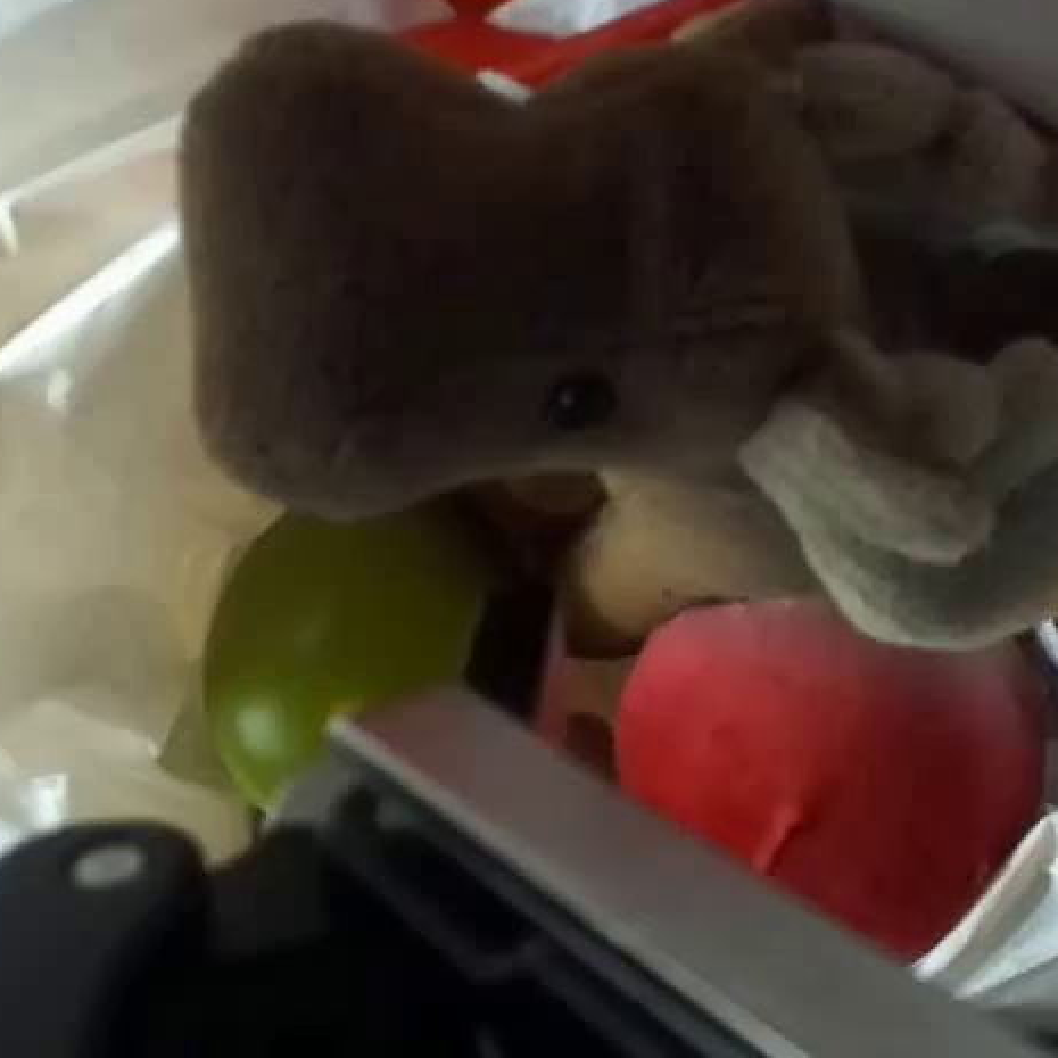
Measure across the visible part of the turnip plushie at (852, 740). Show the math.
Physical span ~ 7.0 cm
Edge pixels: (663, 626), (1016, 838)
Span in pixels = sqrt((1016 - 663)**2 + (838 - 626)**2) = 412 px
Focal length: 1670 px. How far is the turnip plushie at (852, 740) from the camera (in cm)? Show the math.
Depth = focal length * physical span / span in pixels = 1670 * 7.0 / 412 = 28.4 cm
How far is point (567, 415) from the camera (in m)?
0.177
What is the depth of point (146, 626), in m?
0.291
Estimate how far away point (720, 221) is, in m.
0.174
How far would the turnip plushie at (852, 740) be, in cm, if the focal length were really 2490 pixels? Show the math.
Depth = focal length * physical span / span in pixels = 2490 * 7.0 / 412 = 42.3 cm
